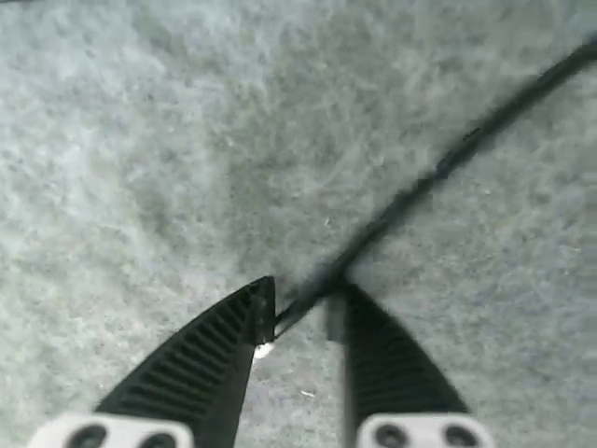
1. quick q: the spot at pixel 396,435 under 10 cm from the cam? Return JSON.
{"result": true}
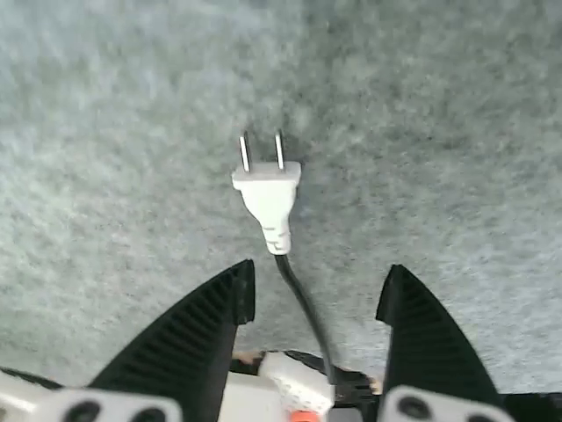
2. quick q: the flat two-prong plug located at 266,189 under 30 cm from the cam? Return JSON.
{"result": true}
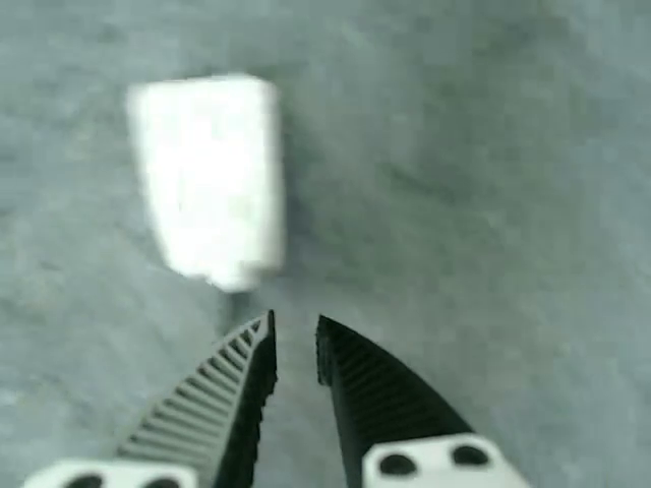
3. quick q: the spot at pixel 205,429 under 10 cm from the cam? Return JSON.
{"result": true}
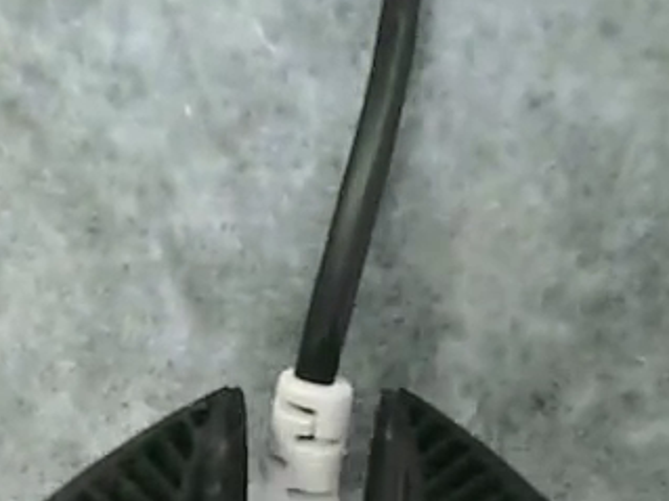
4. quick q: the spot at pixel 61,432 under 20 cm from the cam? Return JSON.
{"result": true}
